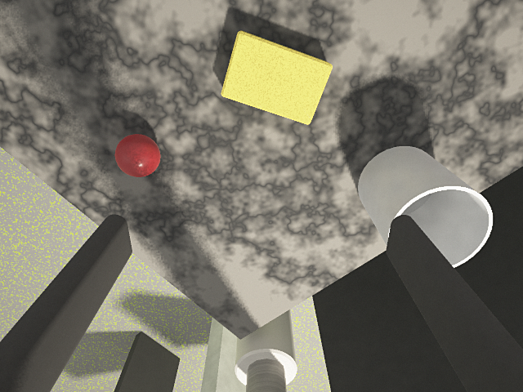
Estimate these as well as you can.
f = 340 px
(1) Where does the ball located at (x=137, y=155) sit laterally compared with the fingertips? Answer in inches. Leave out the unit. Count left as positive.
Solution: 4.5
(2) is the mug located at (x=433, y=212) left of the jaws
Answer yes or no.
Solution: no
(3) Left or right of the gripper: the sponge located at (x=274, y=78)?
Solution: right
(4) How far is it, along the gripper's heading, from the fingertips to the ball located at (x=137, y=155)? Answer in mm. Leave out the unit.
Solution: 229
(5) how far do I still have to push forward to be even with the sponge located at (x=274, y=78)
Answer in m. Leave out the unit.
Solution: 0.240
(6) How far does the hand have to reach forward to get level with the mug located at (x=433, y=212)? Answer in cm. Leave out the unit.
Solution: 24.7
